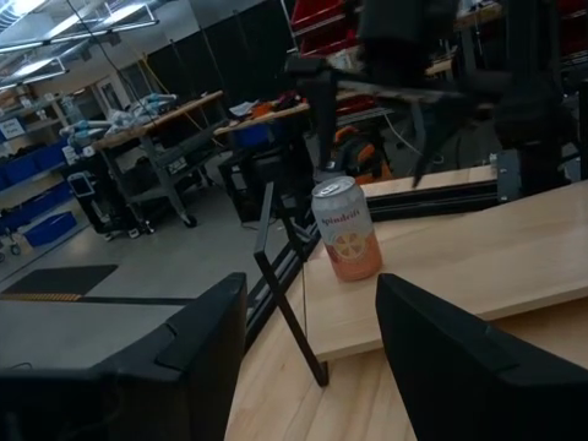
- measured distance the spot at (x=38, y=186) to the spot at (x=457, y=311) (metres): 6.0
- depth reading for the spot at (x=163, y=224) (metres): 4.2
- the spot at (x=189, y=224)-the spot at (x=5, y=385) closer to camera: spot at (x=5, y=385)
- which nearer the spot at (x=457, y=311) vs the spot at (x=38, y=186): spot at (x=457, y=311)
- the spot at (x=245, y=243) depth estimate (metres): 3.1
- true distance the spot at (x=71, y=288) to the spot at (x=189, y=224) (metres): 1.2
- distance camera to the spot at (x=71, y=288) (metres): 3.4
